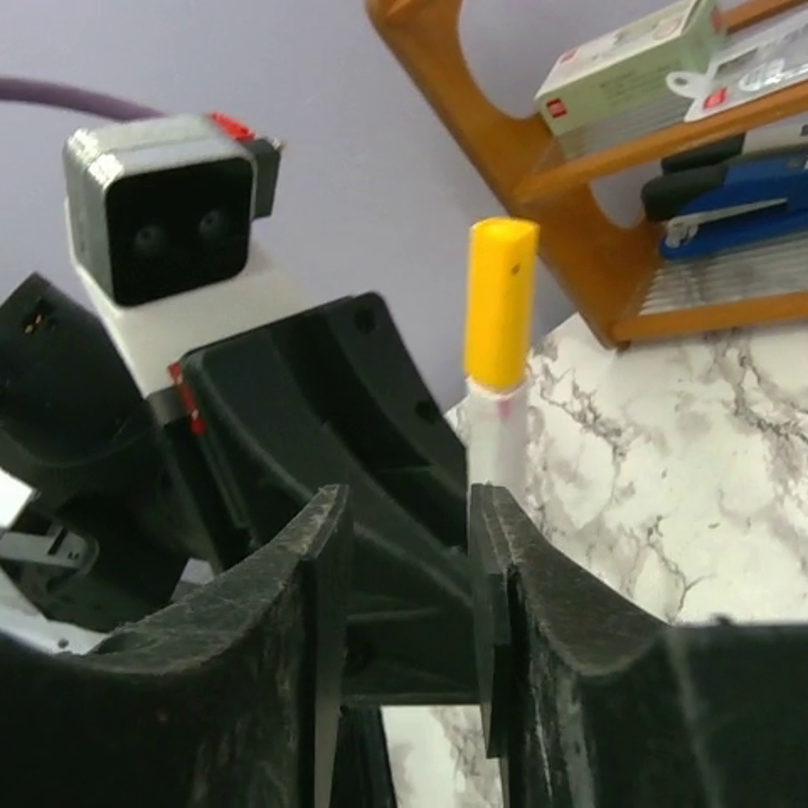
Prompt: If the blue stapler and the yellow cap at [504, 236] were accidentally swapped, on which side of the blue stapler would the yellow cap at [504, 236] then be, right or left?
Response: right

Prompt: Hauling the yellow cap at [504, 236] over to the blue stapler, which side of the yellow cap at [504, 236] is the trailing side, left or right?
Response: left

